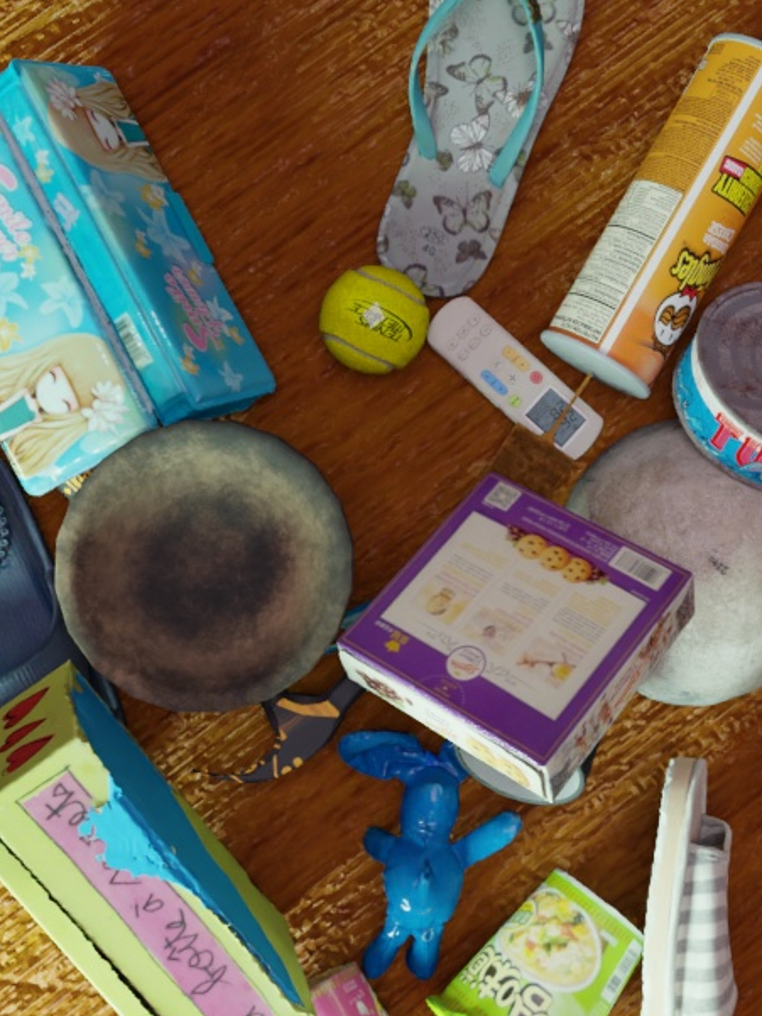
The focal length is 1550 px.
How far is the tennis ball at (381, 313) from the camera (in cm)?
93.5
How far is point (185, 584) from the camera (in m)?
0.841
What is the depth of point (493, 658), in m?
0.842
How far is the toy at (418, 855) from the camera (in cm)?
91.7
